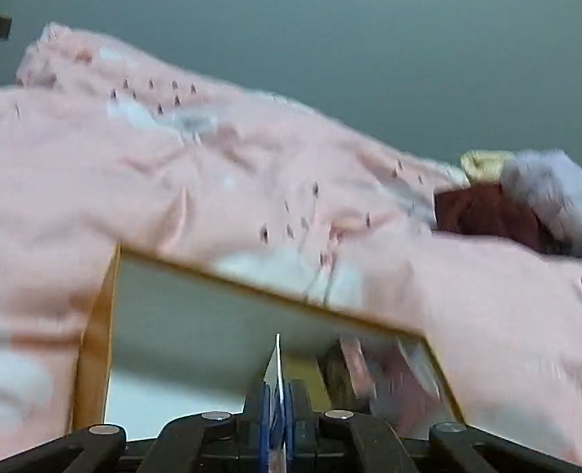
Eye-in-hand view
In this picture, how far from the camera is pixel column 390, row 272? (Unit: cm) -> Looks like 57.0 centimeters.
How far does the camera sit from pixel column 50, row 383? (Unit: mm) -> Around 317 millimeters.
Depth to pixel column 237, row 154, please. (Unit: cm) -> Depth: 80.8 centimeters.
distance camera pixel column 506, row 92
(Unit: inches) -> The camera is 85.7 inches from pixel column 506, row 92.
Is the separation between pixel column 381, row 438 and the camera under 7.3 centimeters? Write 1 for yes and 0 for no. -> 0
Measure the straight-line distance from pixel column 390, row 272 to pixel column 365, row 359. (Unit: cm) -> It's about 13.4 centimeters.
